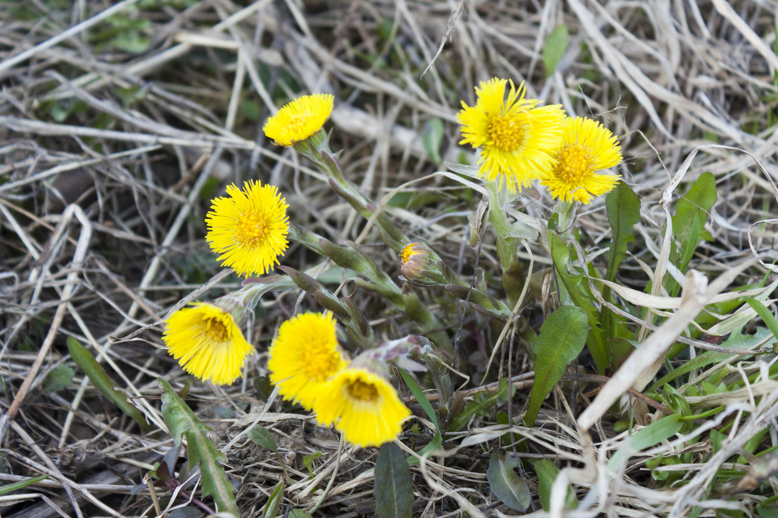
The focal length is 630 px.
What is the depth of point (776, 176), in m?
0.242
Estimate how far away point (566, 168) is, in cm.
17.7
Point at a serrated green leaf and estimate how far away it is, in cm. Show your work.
Location: (555, 353)
Opposite edges: (526, 424), (574, 306)
Span in the image = sqrt((574 - 526)^2 + (424 - 306)^2) = 127 px
Real span: about 3.7 cm
Depth = focal length * real span / span in the image = 630 * 3.7 / 127 = 18.4 cm
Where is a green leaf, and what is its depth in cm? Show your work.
Location: (715, 355)
Opposite edges: (649, 386), (767, 331)
Span in the image = sqrt((767 - 649)^2 + (386 - 331)^2) = 130 px
Real span: about 3.9 cm
Depth = focal length * real span / span in the image = 630 * 3.9 / 130 = 18.9 cm
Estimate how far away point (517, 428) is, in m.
0.187
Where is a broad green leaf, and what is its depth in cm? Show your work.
Location: (580, 300)
Opposite edges: (549, 229), (607, 366)
Span in the image = sqrt((607 - 549)^2 + (366 - 229)^2) = 149 px
Real span: about 4.5 cm
Depth = focal length * real span / span in the image = 630 * 4.5 / 149 = 19.0 cm
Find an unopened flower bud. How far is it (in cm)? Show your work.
Location: (421, 265)
Opposite edges: (401, 250), (446, 284)
Span in the image = sqrt((446 - 401)^2 + (284 - 250)^2) = 56 px
Real span: about 1.6 cm
Depth = focal length * real span / span in the image = 630 * 1.6 / 56 = 18.0 cm
